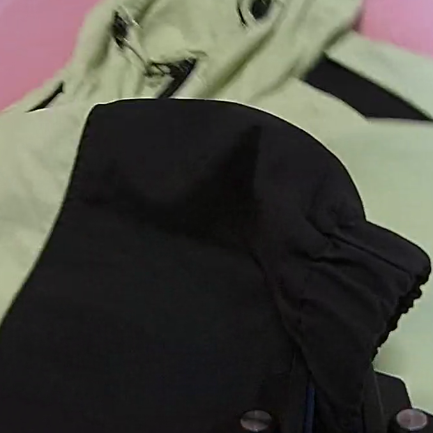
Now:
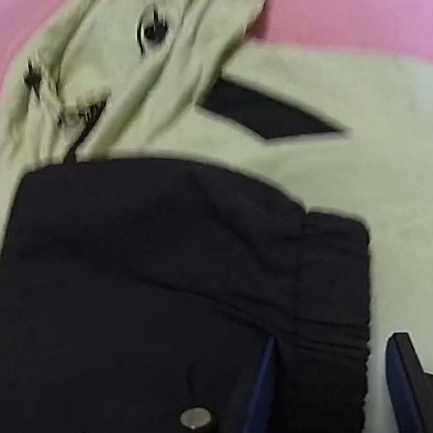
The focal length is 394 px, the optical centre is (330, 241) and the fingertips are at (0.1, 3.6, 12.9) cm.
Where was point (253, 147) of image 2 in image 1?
[353, 121]
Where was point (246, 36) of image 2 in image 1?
[349, 28]
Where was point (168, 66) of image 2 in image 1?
[273, 40]
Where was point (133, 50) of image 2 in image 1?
[231, 20]
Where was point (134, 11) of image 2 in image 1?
out of view
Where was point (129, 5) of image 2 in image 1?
out of view
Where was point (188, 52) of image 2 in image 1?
[294, 31]
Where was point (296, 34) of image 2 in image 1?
[391, 34]
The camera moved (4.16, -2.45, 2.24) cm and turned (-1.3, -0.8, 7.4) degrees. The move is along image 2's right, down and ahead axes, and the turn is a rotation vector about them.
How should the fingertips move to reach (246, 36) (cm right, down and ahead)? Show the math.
Match in image 1: (349, 28)
Lens distortion: too large to triangulate
Depth by eye ≈ 19.0 cm
Right of the camera ≈ -4.5 cm
Down from the camera ≈ -11.2 cm
From the fingertips = (right, down, depth) − fingertips = (-4.5, -11.2, 19.0) − (0.1, 3.6, 12.9) = (-4.6, -14.8, 6.1) cm
Would closing now pinch that exact spot? no
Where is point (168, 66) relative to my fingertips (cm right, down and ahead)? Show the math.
Match in image 1: (273, 40)
Lens distortion: too large to triangulate
Depth by eye ≈ 18.6 cm
Right of the camera ≈ -8.8 cm
Down from the camera ≈ -9.6 cm
From the fingertips = (right, down, depth) − fingertips = (-8.8, -9.6, 18.6) − (0.1, 3.6, 12.9) = (-8.9, -13.2, 5.7) cm
Would closing now pinch that exact spot? no
